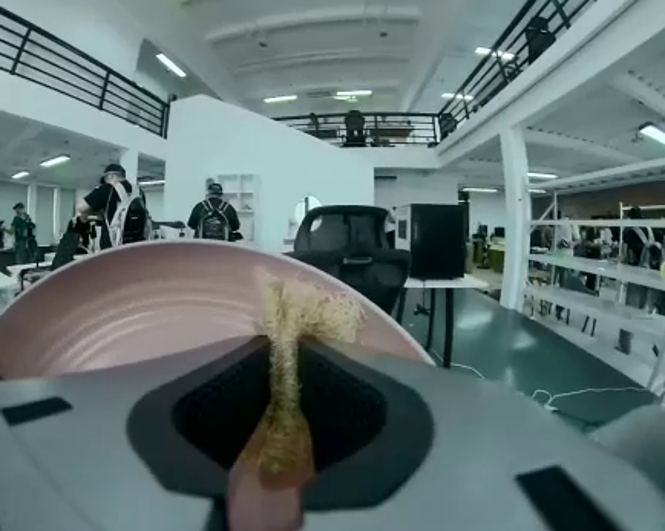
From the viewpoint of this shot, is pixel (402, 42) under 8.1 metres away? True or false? True
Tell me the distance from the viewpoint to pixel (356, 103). 5.25 metres
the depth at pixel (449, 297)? 1.56 metres
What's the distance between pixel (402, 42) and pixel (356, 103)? 1.96 metres
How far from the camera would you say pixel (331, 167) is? 3.37 metres
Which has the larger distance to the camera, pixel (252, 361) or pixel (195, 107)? Pixel (195, 107)
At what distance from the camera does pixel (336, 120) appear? 4.61 metres
